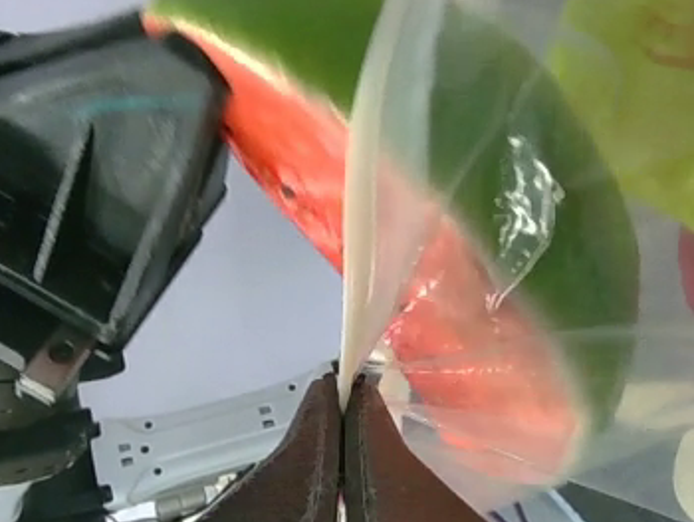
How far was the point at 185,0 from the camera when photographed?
0.14 meters

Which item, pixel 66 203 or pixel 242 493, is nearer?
pixel 242 493

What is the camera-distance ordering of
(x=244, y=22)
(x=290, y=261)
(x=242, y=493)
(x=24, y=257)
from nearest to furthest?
(x=242, y=493) < (x=244, y=22) < (x=24, y=257) < (x=290, y=261)

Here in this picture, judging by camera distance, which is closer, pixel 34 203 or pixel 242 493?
pixel 242 493

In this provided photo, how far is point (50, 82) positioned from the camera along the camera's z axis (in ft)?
0.53

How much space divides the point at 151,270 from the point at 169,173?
2.8cm

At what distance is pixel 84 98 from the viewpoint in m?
0.16

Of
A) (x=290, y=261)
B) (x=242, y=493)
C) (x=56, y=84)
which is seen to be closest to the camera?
(x=242, y=493)

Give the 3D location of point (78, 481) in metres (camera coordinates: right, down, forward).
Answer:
(-0.185, 0.152, 0.531)

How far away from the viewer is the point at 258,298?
2.990 feet

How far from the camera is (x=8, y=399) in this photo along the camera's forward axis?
0.883 feet

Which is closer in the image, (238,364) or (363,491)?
(363,491)

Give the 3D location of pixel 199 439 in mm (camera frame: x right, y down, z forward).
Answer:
(-113, 137, 594)

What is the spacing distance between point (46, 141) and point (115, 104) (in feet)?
0.09

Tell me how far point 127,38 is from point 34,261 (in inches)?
2.56

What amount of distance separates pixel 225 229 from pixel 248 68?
735 mm

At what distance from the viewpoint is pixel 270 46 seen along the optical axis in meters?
0.14

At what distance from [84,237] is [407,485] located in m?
0.13

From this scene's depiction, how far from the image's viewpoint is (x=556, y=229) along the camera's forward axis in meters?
0.13

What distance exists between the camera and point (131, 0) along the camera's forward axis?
74.2 cm

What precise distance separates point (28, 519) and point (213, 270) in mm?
413

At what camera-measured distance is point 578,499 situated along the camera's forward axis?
1.924 ft

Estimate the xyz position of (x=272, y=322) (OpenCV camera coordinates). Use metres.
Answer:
(-0.089, 0.074, 0.930)
